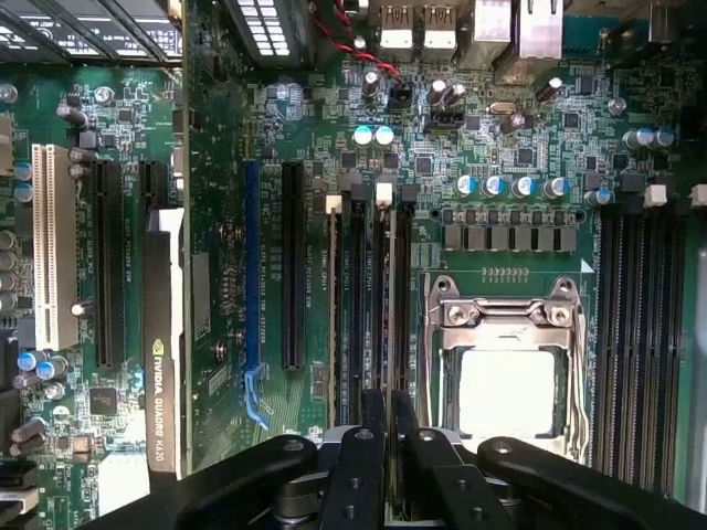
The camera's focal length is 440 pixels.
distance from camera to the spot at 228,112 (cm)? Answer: I'd estimate 15.7 cm.
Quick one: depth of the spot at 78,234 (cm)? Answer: Somewhere near 19.2 cm.
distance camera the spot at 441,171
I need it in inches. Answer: 7.7 in.
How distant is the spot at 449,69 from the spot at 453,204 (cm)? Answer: Estimated: 6.0 cm.
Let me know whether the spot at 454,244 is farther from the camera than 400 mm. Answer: no
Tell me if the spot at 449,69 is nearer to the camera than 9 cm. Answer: no
